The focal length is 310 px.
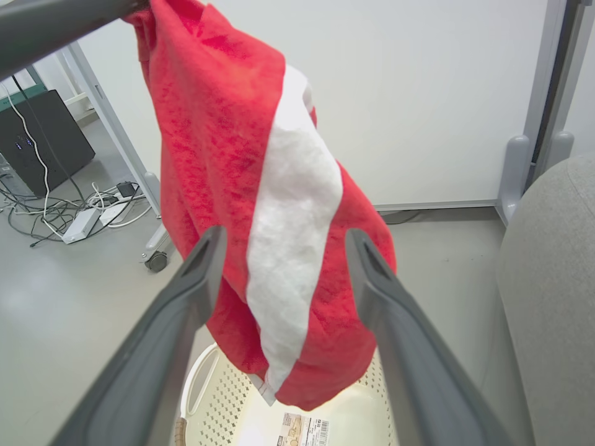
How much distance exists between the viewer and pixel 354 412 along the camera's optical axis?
0.499 m

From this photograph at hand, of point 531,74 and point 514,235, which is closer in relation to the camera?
point 514,235

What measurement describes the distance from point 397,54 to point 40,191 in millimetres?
1970

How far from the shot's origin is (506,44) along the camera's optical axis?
0.531 m

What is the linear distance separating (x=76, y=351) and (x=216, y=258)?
2.943ft

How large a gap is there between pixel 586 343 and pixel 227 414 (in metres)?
0.492

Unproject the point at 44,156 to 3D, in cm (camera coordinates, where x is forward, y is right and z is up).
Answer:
(166.2, -147.2, 38.7)

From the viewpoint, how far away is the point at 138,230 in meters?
1.124

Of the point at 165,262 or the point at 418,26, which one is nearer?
the point at 418,26

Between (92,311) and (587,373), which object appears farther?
(92,311)

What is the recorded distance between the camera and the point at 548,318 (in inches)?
12.87

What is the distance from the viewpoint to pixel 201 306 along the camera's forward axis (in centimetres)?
8.2

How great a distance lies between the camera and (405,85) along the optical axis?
0.609m

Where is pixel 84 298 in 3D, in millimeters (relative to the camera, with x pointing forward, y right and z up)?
(883, -648, -231)

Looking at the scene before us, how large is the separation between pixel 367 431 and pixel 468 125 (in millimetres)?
612

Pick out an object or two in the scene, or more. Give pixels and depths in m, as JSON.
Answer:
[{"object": "power strip", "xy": [80, 220], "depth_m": 1.251}, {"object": "dark box", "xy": [65, 136], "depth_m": 1.814}, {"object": "hanging garment", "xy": [266, 205], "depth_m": 0.134}]

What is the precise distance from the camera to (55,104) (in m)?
1.746

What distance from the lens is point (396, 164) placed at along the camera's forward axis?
0.725 metres
